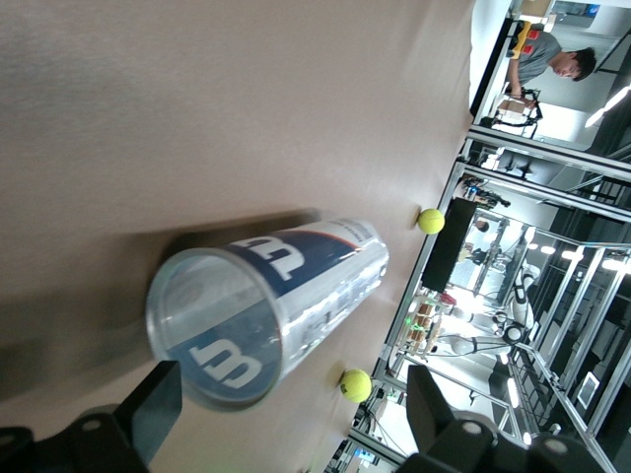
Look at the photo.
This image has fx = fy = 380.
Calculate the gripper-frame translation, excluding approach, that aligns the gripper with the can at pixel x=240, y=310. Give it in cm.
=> Left by 3.3 centimetres, up by 1.9 centimetres.
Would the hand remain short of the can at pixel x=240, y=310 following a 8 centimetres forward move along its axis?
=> No.
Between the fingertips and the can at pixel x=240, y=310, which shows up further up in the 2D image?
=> The can at pixel x=240, y=310.
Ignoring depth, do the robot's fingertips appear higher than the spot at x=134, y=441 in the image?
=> Yes.
